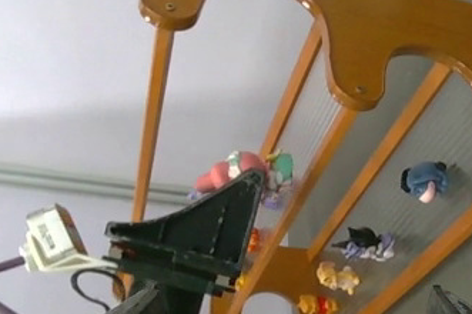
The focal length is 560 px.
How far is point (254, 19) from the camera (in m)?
0.783
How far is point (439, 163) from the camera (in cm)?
52.3
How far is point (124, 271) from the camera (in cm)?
40.0
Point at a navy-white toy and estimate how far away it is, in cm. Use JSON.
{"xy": [425, 180], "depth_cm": 51.5}
